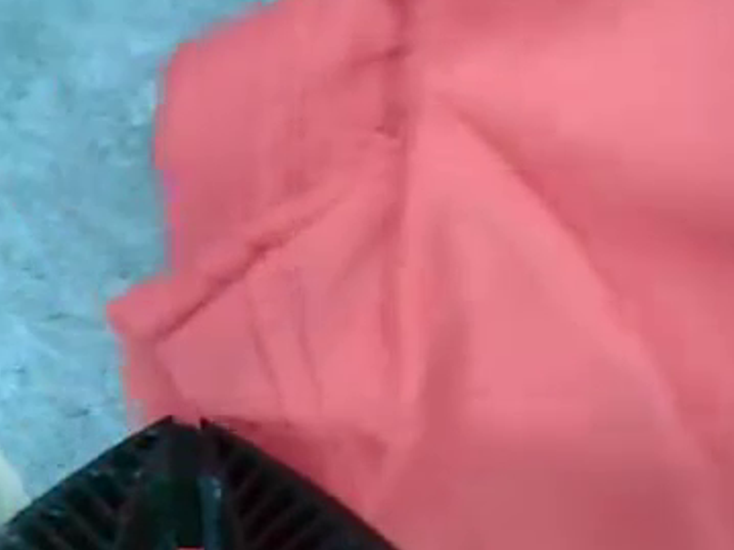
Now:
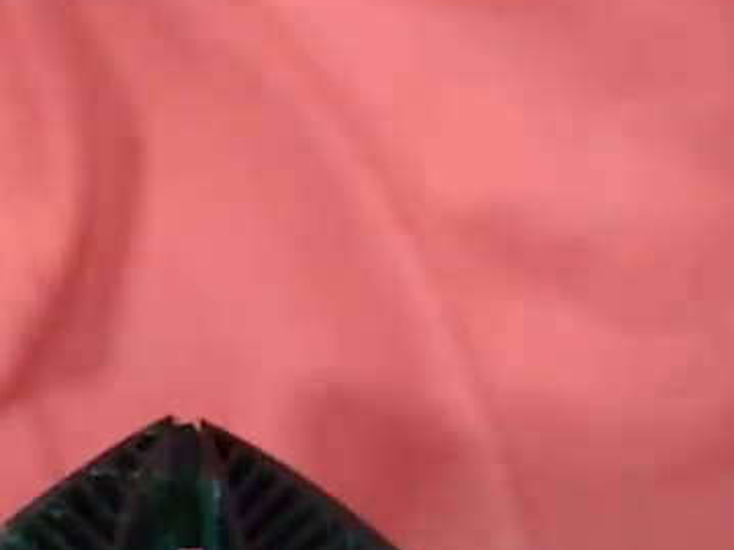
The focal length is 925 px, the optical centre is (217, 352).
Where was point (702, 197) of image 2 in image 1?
out of view
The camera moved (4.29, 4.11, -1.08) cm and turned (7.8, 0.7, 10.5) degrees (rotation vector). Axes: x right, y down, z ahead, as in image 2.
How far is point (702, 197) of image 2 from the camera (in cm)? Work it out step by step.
Match in image 1: out of view, so can't triangulate
Estimated depth ≈ 13.7 cm
